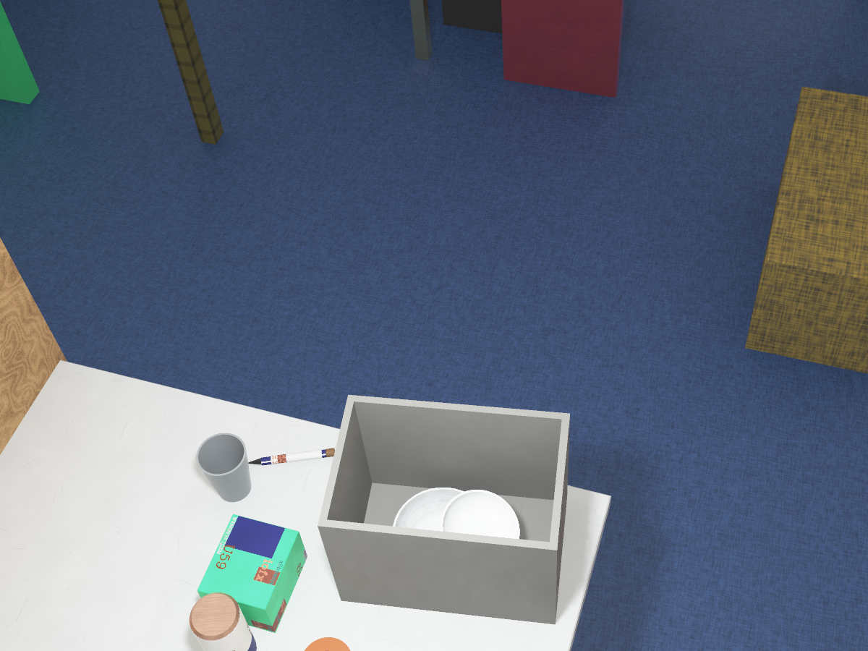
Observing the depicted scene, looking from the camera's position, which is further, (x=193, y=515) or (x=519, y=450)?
(x=193, y=515)

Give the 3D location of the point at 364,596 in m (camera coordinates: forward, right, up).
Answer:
(1.621, -0.096, -0.374)

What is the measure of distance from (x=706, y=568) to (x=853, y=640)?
0.965ft

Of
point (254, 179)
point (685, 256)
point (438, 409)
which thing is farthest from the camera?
point (254, 179)

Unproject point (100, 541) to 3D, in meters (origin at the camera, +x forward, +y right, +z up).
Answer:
(1.731, -0.491, -0.318)

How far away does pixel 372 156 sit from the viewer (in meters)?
3.083

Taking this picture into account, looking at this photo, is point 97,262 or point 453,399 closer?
point 453,399

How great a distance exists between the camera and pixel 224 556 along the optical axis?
63.52 inches

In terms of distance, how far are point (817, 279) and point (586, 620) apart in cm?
82.6

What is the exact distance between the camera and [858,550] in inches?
90.72

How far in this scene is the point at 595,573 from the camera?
2316mm

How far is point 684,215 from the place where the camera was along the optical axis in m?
2.876

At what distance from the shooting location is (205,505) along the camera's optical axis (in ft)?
5.760

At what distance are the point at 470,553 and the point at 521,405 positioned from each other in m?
1.116

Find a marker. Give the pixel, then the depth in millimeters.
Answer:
(294, 457), 1782 millimeters

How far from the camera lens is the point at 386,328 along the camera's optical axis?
8.956ft

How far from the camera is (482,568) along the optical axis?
1.497 meters

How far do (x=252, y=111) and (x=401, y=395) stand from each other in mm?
1059

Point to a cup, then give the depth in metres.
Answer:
(224, 460), 1.756 metres
